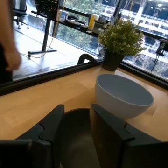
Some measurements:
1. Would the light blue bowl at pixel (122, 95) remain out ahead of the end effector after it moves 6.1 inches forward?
yes
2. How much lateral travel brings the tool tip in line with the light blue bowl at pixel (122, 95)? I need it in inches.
right 6.7
